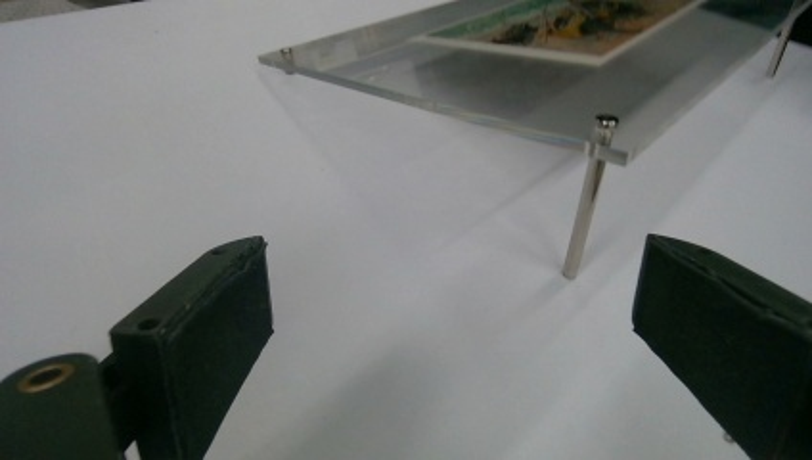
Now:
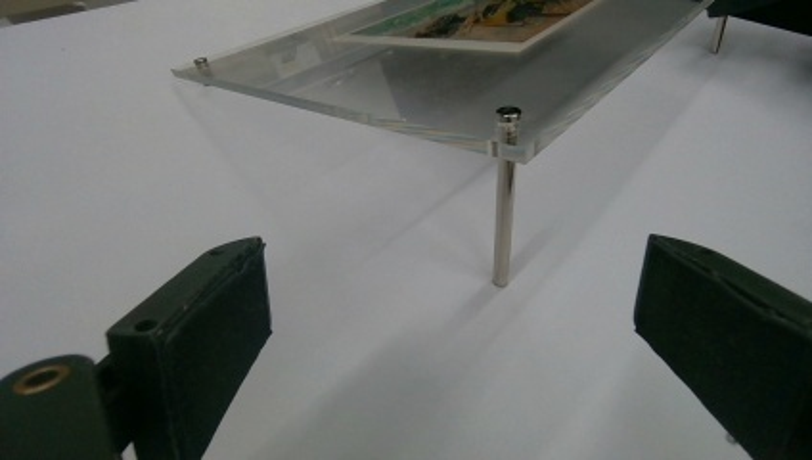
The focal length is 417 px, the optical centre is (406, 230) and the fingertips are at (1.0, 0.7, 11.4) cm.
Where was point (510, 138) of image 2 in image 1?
[604, 143]
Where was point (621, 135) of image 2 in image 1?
[681, 149]
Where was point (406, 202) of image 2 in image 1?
[482, 194]
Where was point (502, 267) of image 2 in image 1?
[574, 260]
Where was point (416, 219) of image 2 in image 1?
[491, 211]
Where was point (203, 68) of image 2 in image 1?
[288, 57]
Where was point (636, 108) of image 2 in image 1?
[695, 125]
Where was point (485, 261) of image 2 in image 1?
[556, 254]
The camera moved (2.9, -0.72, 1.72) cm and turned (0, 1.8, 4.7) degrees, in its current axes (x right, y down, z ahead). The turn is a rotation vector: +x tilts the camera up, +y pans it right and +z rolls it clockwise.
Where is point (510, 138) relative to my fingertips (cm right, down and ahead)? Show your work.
Match in image 1: (604, 143)
Lens distortion: small
Corrected for the turn = (604, 143) rotated by (0, -1.8, -4.7) degrees = (581, 129)
Disparity in x = 581 - 510 = 71 px
Pixels from centre = 581 - 406 = 175 px
Depth = (focal length * move right - pixels from centre * move ahead) / disparity = (417 * 2.9 - 175 * 1.72) / 71 = (1209.3 - 301) / 71 = 908.3 / 71 = 12.8 cm
Right of the camera = (x - centre x) * depth / focal length = (510 - 406) * 12.8 / 417 = 3.2 cm
Down from the camera = (y - centre y) * depth / focal length = (138 - 230) * 12.8 / 417 = -2.8 cm
Offset = (right, down, depth) - fingertips = (3.2, -2.8, 12.8) - (1.0, 0.7, 11.4) = (2.2, -3.5, 1.4) cm
Between the fingers? no
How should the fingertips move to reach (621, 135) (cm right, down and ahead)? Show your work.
Match in image 1: (681, 149)
Lens distortion: small
Corrected for the turn = (681, 149) rotated by (0, -1.8, -4.7) degrees = (655, 129)
Disparity in x = 655 - 621 = 34 px
Pixels from centre = 655 - 406 = 249 px
Depth = (focal length * move right - pixels from centre * move ahead) / disparity = (417 * 2.9 - 249 * 1.72) / 34 = (1209.3 - 428.28) / 34 = 781.02 / 34 = 23.0 cm
Right of the camera: about 12.0 cm
Down from the camera: about -5.3 cm
Offset = (right, down, depth) - fingertips = (12.0, -5.3, 23.0) - (1.0, 0.7, 11.4) = (11.0, -6.0, 11.6) cm
Between the fingers? no
